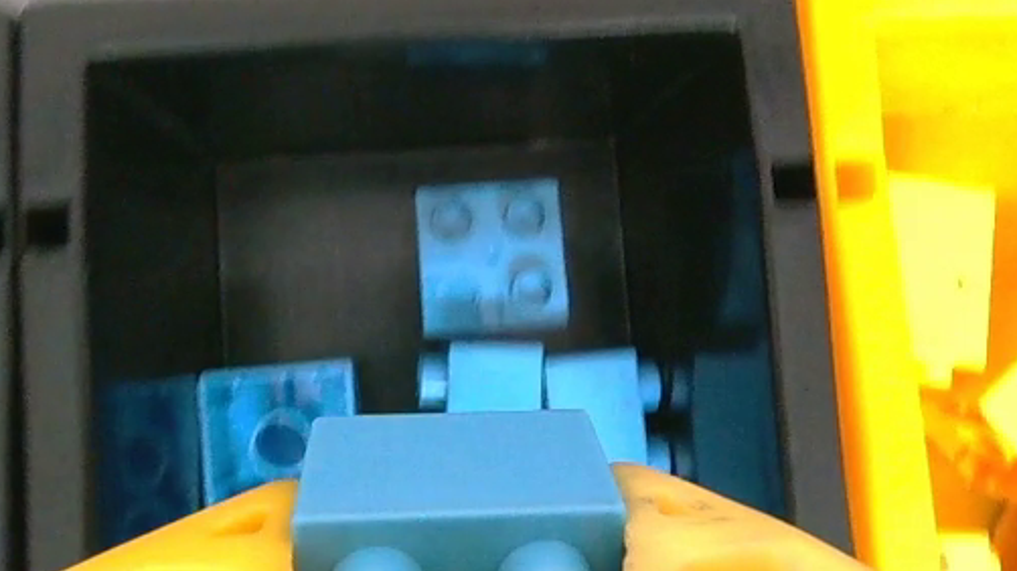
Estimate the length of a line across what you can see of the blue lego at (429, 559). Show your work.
Physical size ≈ 2.9 cm
Opposite edges: (294, 559), (620, 559)
Size in pixels = 620 - 294 = 326 px
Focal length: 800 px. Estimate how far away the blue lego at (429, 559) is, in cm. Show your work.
Depth = focal length · physical size / size in pixels = 800 · 2.9 / 326 = 7.1 cm
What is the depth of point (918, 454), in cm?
11.7
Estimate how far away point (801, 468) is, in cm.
11.7
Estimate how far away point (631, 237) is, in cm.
18.9
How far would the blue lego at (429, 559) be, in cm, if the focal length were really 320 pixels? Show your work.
Depth = focal length · physical size / size in pixels = 320 · 2.9 / 326 = 2.8 cm
